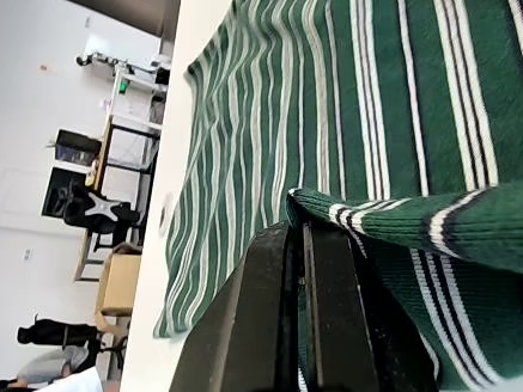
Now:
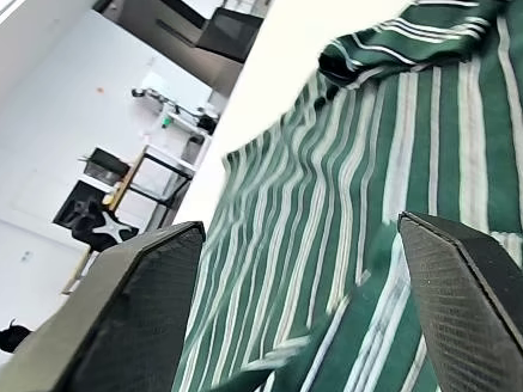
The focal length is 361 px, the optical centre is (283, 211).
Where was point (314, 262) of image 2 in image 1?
[295, 115]
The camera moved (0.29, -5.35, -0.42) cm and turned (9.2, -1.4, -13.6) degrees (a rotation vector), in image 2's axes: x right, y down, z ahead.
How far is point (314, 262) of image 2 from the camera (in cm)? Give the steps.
In image 1: (295, 115)
Lens distortion: small
With the camera's turn undone = (295, 115) rotated by (-9.2, 1.4, 13.6) degrees = (318, 181)
Parallax in y = 181 - 262 = -81 px
Pixels from centre = 181 - 211 = -30 px
Depth = (focal length * move down - pixels from centre * move ahead) / parallax = (361 * (-5.35) - (-30) * (-0.42)) / (-81) = (-1931.35 - 12.6) / (-81) = -1943.95 / (-81) = 24.0 cm
